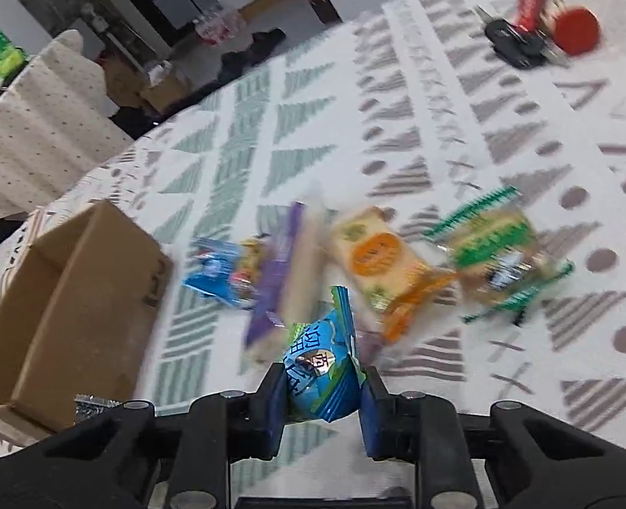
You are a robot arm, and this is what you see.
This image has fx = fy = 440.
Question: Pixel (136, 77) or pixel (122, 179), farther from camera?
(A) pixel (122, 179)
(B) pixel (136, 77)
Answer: (B) pixel (136, 77)

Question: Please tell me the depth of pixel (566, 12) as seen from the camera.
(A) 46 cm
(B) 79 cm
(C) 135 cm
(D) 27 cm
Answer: (D) 27 cm

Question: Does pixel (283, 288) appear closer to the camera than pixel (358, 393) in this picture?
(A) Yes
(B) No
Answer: (B) No

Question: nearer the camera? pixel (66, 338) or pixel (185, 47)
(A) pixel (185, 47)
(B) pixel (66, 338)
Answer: (B) pixel (66, 338)

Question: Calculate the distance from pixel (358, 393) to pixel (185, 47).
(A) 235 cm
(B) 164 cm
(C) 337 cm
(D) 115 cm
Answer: (C) 337 cm

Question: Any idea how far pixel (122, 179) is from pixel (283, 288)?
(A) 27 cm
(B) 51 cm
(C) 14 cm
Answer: (B) 51 cm

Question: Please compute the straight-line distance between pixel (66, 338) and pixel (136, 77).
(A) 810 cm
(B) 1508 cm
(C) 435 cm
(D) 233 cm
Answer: (D) 233 cm

